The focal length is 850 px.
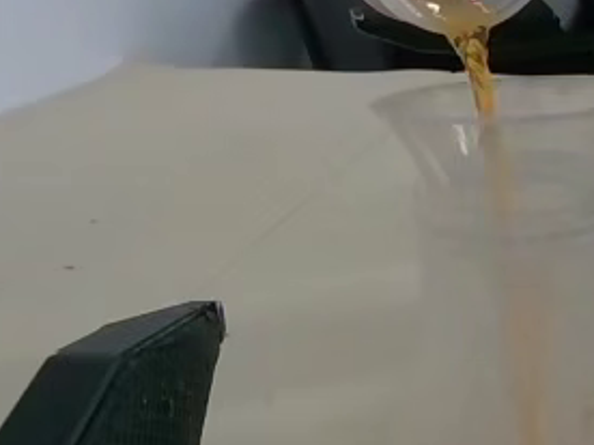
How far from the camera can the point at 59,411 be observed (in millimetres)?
72

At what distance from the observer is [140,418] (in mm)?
79

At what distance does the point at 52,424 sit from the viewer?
0.070m

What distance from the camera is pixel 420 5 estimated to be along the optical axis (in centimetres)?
18.2
